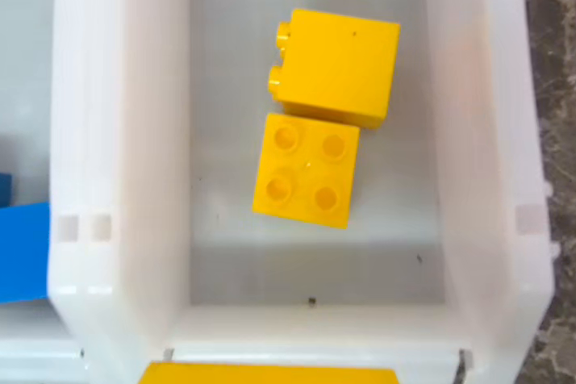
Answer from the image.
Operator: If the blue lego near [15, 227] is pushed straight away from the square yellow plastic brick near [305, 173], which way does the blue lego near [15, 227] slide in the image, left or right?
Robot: left
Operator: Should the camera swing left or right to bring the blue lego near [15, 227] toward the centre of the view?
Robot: left
